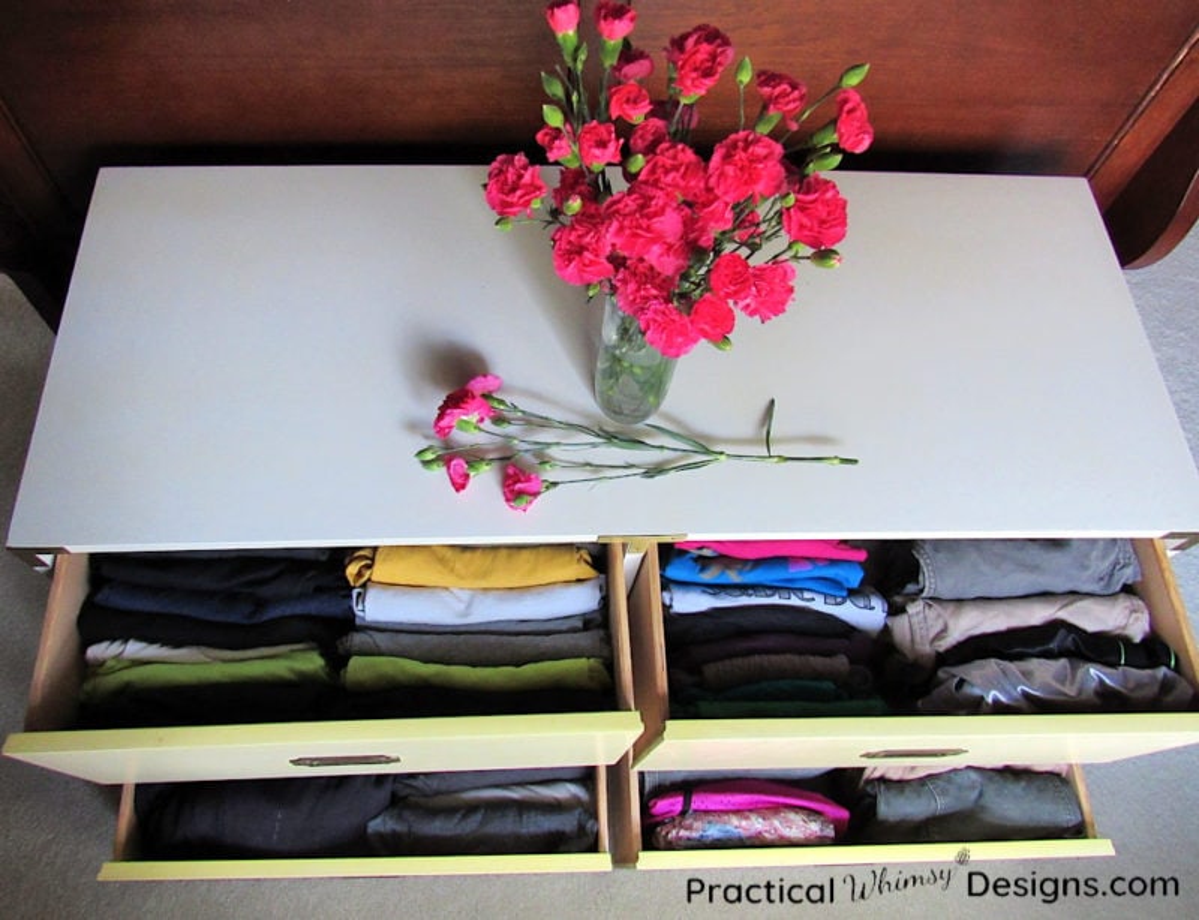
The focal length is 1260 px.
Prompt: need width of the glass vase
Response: 0.09 meters or so.

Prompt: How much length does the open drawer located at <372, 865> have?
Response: 0.64 meters.

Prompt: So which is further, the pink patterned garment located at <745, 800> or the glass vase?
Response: The pink patterned garment lies farther out.

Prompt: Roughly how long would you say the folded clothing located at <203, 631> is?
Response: It measures roughly 0.31 meters.

